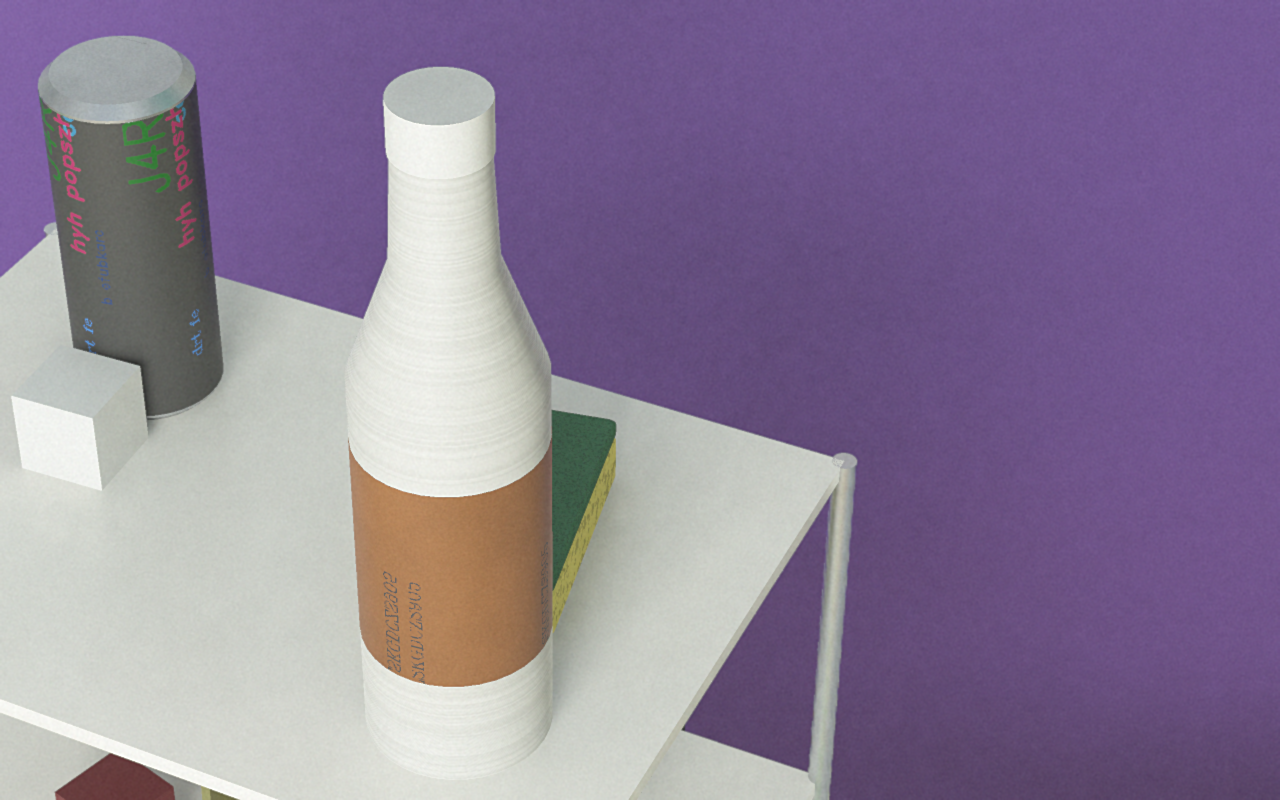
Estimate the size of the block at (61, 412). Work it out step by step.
True size ≈ 5.2 cm
Opposite edges: (12, 399), (147, 435)
Size in the image = √((147 − 12)² + (435 − 399)²) = 140 px
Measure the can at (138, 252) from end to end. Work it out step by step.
True size ≈ 13.9 cm
Opposite edges: (110, 36), (161, 418)
Size in the image = √((161 − 110)² + (418 − 36)²) = 385 px
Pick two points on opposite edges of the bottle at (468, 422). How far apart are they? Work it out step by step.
True size ≈ 5.9 cm
Opposite edges: (347, 425), (550, 421)
Size in the image = √((550 − 347)² + (425 − 421)²) = 203 px
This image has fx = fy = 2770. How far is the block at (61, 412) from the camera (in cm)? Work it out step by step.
Depth = focal length × true size / size in the image = 2770 × 5.2 / 140 = 102.9 cm
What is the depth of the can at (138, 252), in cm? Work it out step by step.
Depth = focal length × true size / size in the image = 2770 × 13.9 / 385 = 100.0 cm
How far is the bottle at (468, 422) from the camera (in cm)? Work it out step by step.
Depth = focal length × true size / size in the image = 2770 × 5.9 / 203 = 80.5 cm
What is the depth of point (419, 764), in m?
0.863
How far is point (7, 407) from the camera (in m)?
1.009
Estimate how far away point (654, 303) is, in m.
1.545
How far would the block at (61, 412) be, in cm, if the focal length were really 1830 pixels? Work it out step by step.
Depth = focal length × true size / size in the image = 1830 × 5.2 / 140 = 68.0 cm
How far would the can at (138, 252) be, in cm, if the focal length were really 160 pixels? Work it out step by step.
Depth = focal length × true size / size in the image = 160 × 13.9 / 385 = 5.8 cm
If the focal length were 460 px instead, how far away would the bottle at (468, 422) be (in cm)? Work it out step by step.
Depth = focal length × true size / size in the image = 460 × 5.9 / 203 = 13.4 cm
